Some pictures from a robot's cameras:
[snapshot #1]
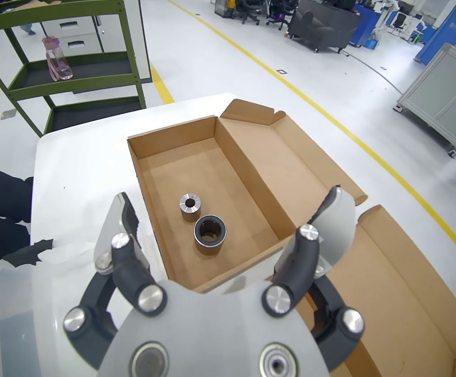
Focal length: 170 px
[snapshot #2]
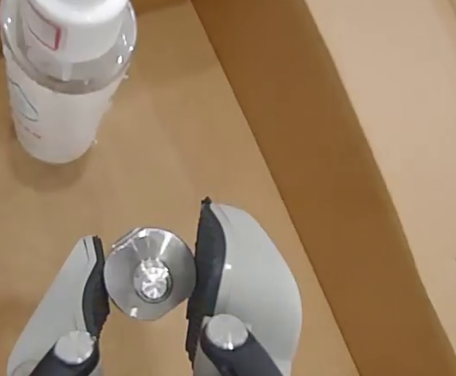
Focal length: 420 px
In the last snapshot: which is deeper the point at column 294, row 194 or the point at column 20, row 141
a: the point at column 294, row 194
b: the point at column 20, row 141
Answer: a
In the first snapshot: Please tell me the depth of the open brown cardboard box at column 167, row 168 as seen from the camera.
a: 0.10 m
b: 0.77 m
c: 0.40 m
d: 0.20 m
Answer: c
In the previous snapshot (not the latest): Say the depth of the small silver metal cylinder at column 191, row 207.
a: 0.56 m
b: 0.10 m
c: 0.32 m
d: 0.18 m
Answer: c
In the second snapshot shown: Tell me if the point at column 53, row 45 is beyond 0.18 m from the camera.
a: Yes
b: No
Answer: b
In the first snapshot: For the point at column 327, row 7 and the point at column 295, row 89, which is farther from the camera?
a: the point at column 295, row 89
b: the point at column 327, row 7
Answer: b
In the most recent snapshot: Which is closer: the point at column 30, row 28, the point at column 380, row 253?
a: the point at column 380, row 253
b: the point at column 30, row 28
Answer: b
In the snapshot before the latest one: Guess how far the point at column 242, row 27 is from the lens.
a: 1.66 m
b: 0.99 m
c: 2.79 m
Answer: c
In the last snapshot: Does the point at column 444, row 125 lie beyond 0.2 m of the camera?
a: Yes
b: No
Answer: a
